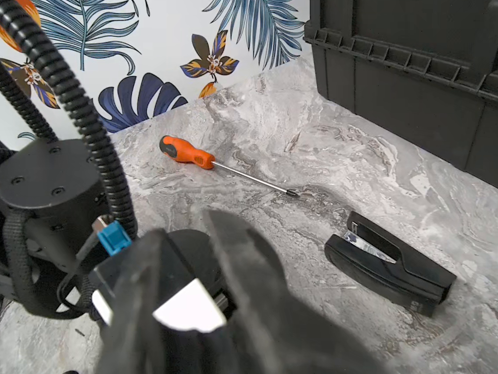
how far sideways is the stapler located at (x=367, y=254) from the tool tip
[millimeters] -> 89 right
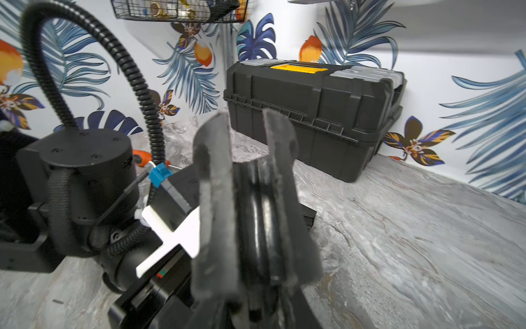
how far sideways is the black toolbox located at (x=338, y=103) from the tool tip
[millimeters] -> 148 right
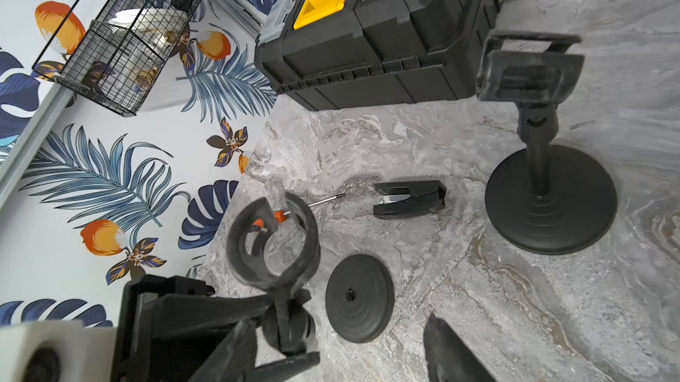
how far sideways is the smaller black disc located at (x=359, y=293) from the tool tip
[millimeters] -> 21 right
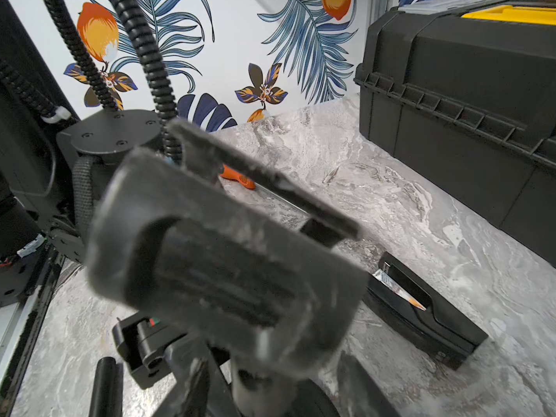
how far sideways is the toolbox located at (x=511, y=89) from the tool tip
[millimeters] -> 229 right
